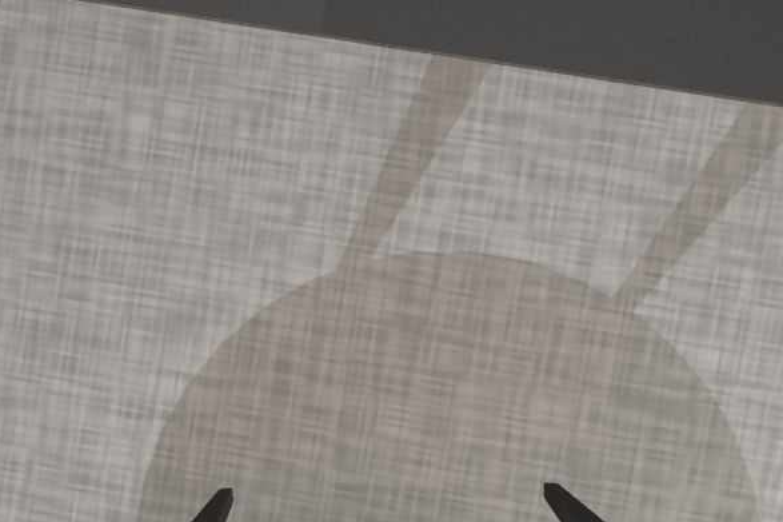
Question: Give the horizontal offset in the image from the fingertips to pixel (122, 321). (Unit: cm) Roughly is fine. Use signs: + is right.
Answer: -8

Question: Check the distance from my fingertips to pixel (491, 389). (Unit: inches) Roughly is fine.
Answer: 2

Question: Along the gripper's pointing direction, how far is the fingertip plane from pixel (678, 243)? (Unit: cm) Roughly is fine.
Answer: 3

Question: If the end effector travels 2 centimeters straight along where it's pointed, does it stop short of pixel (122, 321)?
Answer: yes

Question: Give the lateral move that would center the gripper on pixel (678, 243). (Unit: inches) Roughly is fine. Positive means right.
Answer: 3

